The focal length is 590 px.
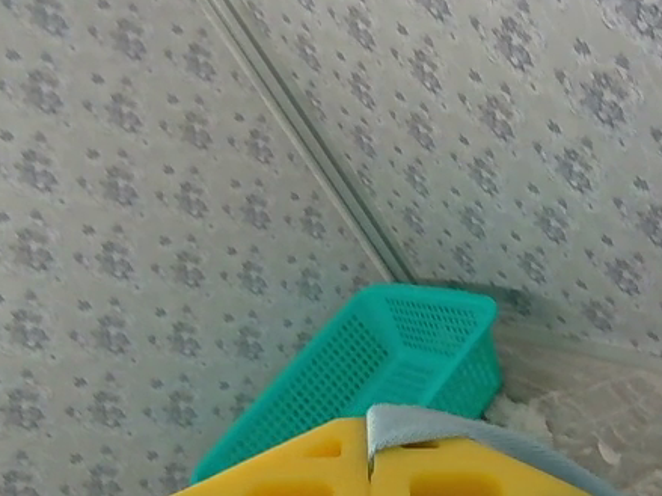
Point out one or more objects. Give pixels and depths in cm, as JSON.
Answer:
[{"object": "patterned wall", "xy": [557, 41], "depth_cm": 44.3}]

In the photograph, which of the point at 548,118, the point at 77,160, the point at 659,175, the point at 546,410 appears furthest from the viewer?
the point at 77,160

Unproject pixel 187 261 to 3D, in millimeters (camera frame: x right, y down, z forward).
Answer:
(-177, 16, 742)

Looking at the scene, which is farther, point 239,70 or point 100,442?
point 239,70

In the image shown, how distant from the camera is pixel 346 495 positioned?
6.9cm

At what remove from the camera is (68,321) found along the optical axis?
0.68 metres

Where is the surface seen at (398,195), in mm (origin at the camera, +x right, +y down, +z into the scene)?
(90, -70, 773)

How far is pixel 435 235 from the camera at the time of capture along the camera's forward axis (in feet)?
2.54

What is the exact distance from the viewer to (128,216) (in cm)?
70.5

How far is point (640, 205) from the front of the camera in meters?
0.49

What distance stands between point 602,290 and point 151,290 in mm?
514

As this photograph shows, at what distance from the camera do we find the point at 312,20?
2.134ft

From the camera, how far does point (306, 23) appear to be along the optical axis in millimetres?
660

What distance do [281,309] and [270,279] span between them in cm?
4.5

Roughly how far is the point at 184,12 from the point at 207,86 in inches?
3.65

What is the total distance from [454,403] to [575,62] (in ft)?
1.18

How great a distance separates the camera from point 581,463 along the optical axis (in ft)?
1.79

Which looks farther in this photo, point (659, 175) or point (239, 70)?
point (239, 70)
